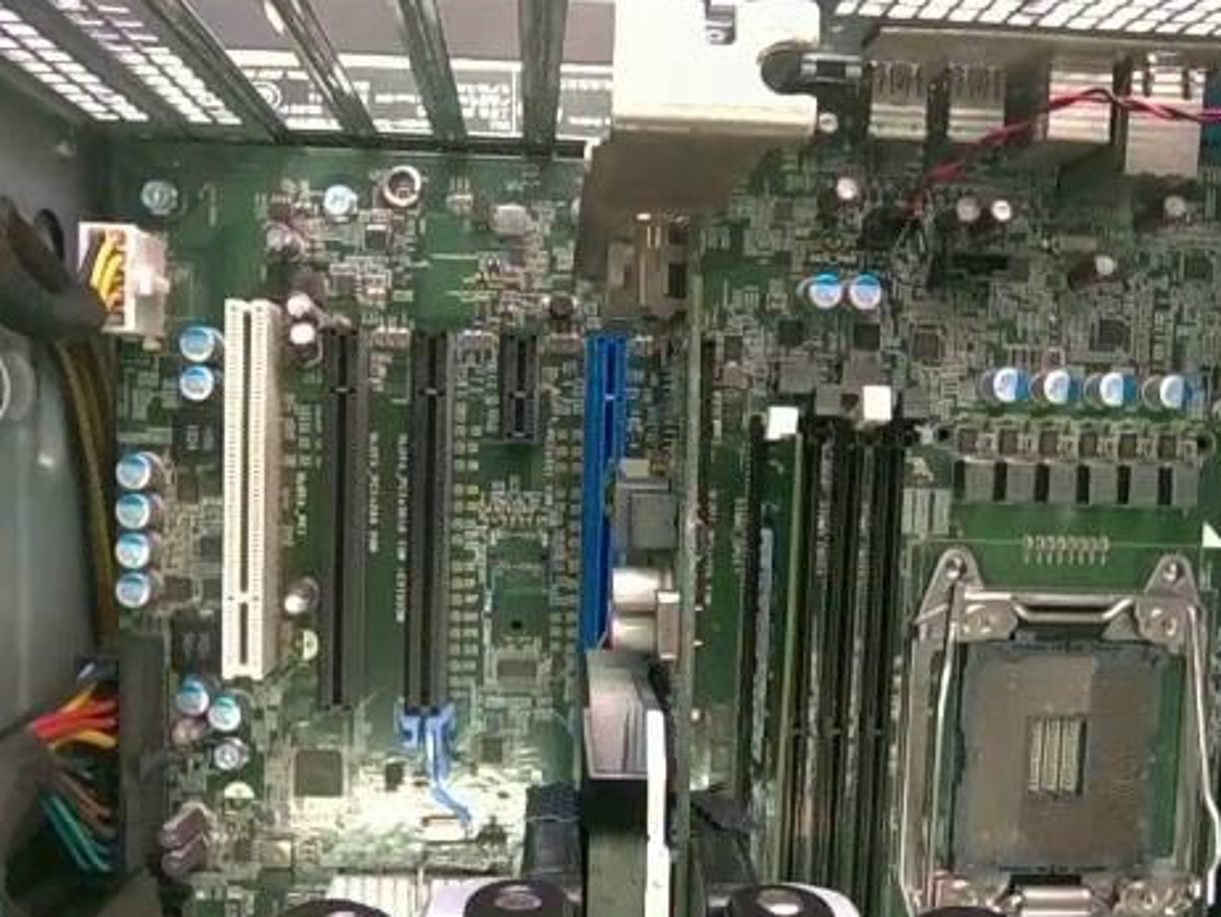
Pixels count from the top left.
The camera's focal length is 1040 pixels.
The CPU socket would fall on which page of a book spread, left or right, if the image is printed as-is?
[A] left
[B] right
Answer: [B] right
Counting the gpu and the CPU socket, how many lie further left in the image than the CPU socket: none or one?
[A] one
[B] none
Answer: [A] one
